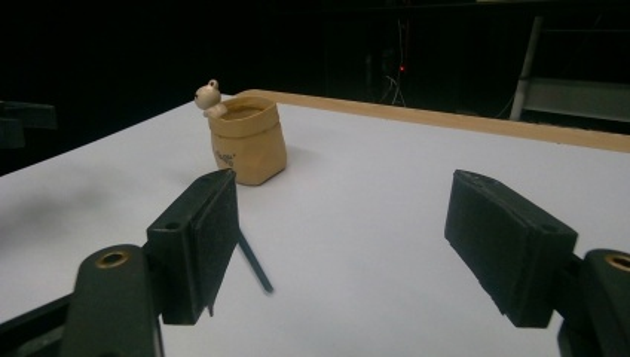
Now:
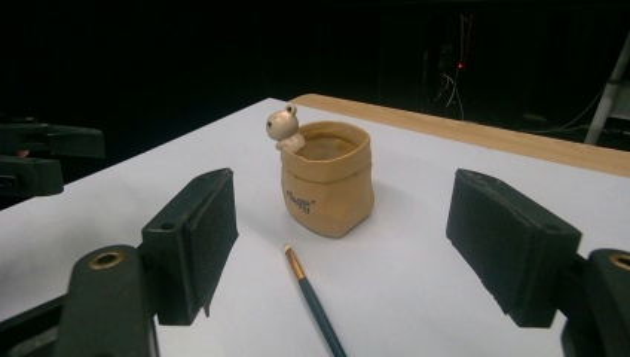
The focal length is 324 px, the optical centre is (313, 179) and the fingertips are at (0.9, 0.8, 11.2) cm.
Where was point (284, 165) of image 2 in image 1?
[212, 131]
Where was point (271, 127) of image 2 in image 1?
[197, 98]
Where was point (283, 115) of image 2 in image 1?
[207, 88]
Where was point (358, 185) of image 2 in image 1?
[269, 140]
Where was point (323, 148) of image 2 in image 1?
[242, 115]
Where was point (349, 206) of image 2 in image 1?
[264, 157]
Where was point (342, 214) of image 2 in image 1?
[258, 164]
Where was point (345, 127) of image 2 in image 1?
[260, 99]
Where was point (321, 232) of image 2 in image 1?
[244, 182]
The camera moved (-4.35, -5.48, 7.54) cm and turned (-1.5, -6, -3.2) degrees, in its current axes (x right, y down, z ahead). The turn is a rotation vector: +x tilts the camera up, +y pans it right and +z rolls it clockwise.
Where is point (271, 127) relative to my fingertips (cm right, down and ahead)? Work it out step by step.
Match in image 1: (197, 98)
Lens distortion: small
Corrected for the turn = (197, 98) rotated by (1.5, 6, 3.2) degrees = (238, 86)
Parallax in y = 86 - 127 = -41 px
Pixels from centre = 86 - 179 = -93 px
Depth = (focal length · move down - pixels from centre · move ahead) / parallax = (324 · (-5.48) - (-93) · 7.54) / (-41) = (-1775.52 - (-701.22)) / (-41) = -1074.3 / (-41) = 26.2 cm
Right of the camera = (x - centre x) · depth / focal length = (271 - 313) · 26.2 / 324 = -3.4 cm
Down from the camera = (y - centre y) · depth / focal length = (127 - 179) · 26.2 / 324 = -4.2 cm
Offset = (right, down, depth) - fingertips = (-3.4, -4.2, 26.2) - (0.9, 0.8, 11.2) = (-4.3, -5.0, 15.0) cm
Between the fingers? no
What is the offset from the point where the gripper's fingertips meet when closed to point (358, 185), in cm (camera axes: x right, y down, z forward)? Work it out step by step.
Match in image 1: (269, 140)
Lens distortion: small
Corrected for the turn = (269, 140) rotated by (1.5, 6, 3.2) degrees = (306, 130)
Parallax in y = 130 - 185 = -55 px
Pixels from centre = 130 - 179 = -49 px
Depth = (focal length · move down - pixels from centre · move ahead) / parallax = (324 · (-5.48) - (-49) · 7.54) / (-55) = (-1775.52 - (-369.46)) / (-55) = -1406.06 / (-55) = 25.6 cm
Right of the camera = (x - centre x) · depth / focal length = (358 - 313) · 25.6 / 324 = 3.6 cm
Down from the camera = (y - centre y) · depth / focal length = (185 - 179) · 25.6 / 324 = 0.5 cm
Offset = (right, down, depth) - fingertips = (3.6, 0.5, 25.6) - (0.9, 0.8, 11.2) = (2.7, -0.3, 14.4) cm
Between the fingers? no
